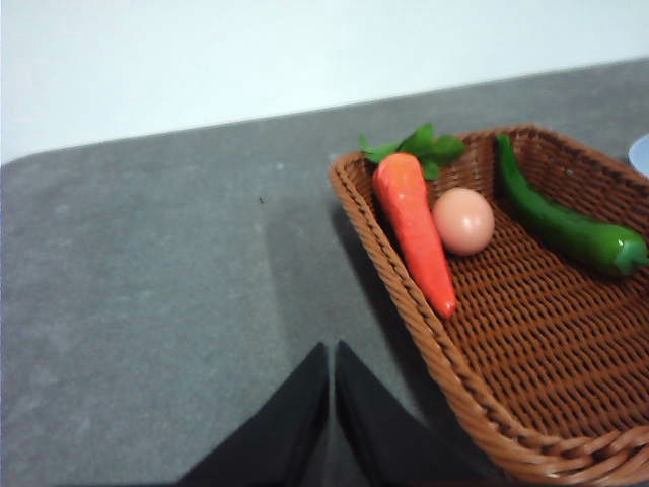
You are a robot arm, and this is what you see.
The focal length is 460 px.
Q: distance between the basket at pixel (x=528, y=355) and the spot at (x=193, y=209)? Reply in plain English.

roughly 35.1 cm

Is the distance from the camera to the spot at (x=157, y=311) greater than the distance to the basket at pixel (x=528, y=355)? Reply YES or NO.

YES

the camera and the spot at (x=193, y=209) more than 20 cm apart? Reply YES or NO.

YES

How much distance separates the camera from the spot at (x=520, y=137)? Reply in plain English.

I'd say 40.8 cm.

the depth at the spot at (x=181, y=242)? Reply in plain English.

The camera is 42.4 cm from the spot at (x=181, y=242).

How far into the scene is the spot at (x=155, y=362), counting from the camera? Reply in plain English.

29.9 cm.

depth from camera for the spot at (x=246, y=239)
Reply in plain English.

Its depth is about 41.7 cm.

